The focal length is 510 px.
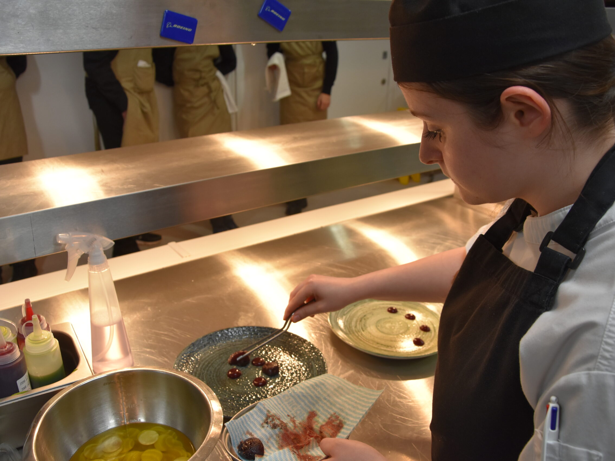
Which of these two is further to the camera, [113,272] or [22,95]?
[22,95]

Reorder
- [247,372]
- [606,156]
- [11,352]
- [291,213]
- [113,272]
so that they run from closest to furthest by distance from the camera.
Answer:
1. [606,156]
2. [11,352]
3. [247,372]
4. [113,272]
5. [291,213]

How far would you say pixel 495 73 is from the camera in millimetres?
697

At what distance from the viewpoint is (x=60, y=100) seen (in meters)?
4.16

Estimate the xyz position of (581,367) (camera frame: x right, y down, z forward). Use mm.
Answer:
(341, 171, 639)

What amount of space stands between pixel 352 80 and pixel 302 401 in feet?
17.1

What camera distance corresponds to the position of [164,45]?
0.86m

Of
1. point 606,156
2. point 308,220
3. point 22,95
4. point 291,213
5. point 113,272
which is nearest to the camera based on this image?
point 606,156

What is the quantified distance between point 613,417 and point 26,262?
3.37 metres

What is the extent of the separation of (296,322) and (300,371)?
0.57 feet

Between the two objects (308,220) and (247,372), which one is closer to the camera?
(247,372)

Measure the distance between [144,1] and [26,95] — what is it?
12.5 feet

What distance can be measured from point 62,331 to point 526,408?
0.94 m

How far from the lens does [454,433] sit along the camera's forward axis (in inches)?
34.3

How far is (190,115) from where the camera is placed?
441 cm

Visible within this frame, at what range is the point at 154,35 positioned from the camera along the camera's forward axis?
0.83 metres

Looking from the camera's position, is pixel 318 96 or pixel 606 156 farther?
pixel 318 96

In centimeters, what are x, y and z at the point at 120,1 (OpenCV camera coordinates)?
(-28, -34, 77)

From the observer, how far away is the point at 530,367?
715mm

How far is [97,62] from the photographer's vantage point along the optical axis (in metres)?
3.67

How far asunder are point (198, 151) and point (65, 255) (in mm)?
3068

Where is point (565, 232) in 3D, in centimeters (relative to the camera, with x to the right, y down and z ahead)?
(37, 0, 75)

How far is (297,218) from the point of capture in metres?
2.02
